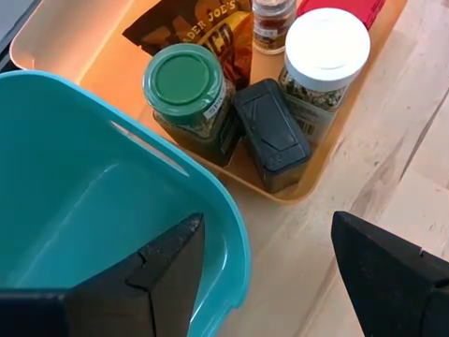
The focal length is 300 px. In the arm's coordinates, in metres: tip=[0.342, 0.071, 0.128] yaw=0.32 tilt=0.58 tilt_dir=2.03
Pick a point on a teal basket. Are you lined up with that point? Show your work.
Teal basket: pixel (65, 186)
Going straight down, the gripper lands at: (270, 234)
Gap right in the image ≈ -0.172 m
Gap up in the image ≈ 0.039 m
Image right, in the arm's axes = (cos(yaw), sin(yaw)) = (cos(0.32), sin(0.32)) = (0.949, 0.315)
Image up, in the arm's axes = (-sin(yaw), cos(yaw)) = (-0.315, 0.949)
Move = gap right × image right + gap up × image up = -0.172 × (0.949, 0.315) + 0.039 × (-0.315, 0.949) = (-0.176, -0.017) m
New position = tip + move = (0.342, 0.071) + (-0.176, -0.017) = (0.166, 0.054) m
Distance to move = √((-0.176)² + (-0.017)²) = 0.177 m
Lined up (within 0.02 m)? 0.177 ≥ 0.02, so no
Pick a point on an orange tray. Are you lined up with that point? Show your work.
Orange tray: pixel (71, 43)
Going straight down, the gripper lands at: (270, 234)
Gap right in the image ≈ -0.180 m
Gap up in the image ≈ 0.173 m
Image right, in the arm's axes = (cos(yaw), sin(yaw)) = (cos(0.32), sin(0.32)) = (0.949, 0.315)
Image up, in the arm's axes = (-sin(yaw), cos(yaw)) = (-0.315, 0.949)
Move = gap right × image right + gap up × image up = -0.180 × (0.949, 0.315) + 0.173 × (-0.315, 0.949) = (-0.225, 0.107) m
New position = tip + move = (0.342, 0.071) + (-0.225, 0.107) = (0.117, 0.178) m
Distance to move = √((-0.225)² + 0.107²) = 0.249 m
Lined up (within 0.02 m)? 0.249 ≥ 0.02, so no
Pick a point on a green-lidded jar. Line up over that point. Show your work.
Green-lidded jar: pixel (187, 89)
Going straight down, the gripper lands at: (270, 234)
Gap right in the image ≈ -0.042 m
Gap up in the image ≈ 0.074 m
Image right, in the arm's axes = (cos(yaw), sin(yaw)) = (cos(0.32), sin(0.32)) = (0.949, 0.315)
Image up, in the arm's axes = (-sin(yaw), cos(yaw)) = (-0.315, 0.949)
Move = gap right × image right + gap up × image up = -0.042 × (0.949, 0.315) + 0.074 × (-0.315, 0.949) = (-0.063, 0.057) m
New position = tip + move = (0.342, 0.071) + (-0.063, 0.057) = (0.279, 0.128) m
Distance to move = √((-0.063)² + 0.057²) = 0.085 m
Lined up already (within 0.02 m)? 0.085 ≥ 0.02, so no
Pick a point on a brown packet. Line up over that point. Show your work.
Brown packet: pixel (210, 23)
Going straight down, the gripper lands at: (270, 234)
Gap right in the image ≈ -0.034 m
Gap up in the image ≈ 0.128 m
Image right, in the arm's axes = (cos(yaw), sin(yaw)) = (cos(0.32), sin(0.32)) = (0.949, 0.315)
Image up, in the arm's axes = (-sin(yaw), cos(yaw)) = (-0.315, 0.949)
Move = gap right × image right + gap up × image up = -0.034 × (0.949, 0.315) + 0.128 × (-0.315, 0.949) = (-0.073, 0.111) m
New position = tip + move = (0.342, 0.071) + (-0.073, 0.111) = (0.269, 0.182) m
Distance to move = √((-0.073)² + 0.111²) = 0.133 m
Lined up already (within 0.02 m)? 0.133 ≥ 0.02, so no
